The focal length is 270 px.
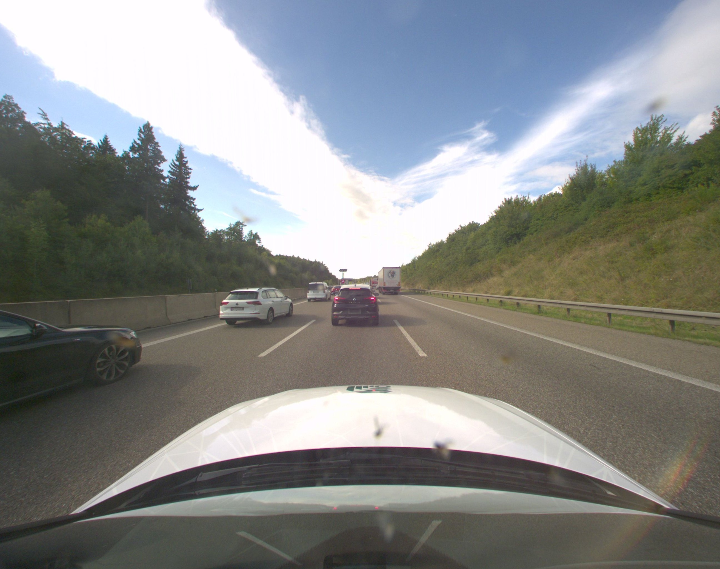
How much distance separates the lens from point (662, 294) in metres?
11.3

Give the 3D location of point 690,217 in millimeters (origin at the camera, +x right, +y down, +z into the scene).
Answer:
(19452, -3853, 16115)

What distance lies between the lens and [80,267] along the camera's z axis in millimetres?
29064

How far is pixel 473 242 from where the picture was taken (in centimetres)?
5331

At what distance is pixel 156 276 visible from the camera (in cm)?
3787

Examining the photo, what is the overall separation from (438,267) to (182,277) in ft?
165

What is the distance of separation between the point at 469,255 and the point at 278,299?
3590cm

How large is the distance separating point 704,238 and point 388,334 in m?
17.3

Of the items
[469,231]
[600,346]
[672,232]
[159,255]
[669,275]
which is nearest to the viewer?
[600,346]

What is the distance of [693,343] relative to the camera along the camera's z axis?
21.2ft

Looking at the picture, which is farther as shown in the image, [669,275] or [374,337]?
[669,275]

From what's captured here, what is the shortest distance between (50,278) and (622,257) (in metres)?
47.4

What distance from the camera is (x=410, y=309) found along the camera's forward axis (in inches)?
631

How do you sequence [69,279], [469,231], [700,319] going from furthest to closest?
1. [469,231]
2. [69,279]
3. [700,319]

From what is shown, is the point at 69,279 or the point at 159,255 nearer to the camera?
the point at 69,279

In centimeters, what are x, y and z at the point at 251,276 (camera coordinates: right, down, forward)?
(-2979, -172, 7091)

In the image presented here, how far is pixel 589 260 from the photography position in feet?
62.8

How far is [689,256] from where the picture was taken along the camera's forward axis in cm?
1166

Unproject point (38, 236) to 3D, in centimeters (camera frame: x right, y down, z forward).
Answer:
(-2993, -423, 2467)

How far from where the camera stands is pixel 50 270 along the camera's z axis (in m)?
26.0

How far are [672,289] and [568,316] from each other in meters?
4.26

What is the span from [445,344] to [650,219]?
2178cm

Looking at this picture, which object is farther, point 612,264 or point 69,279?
point 69,279
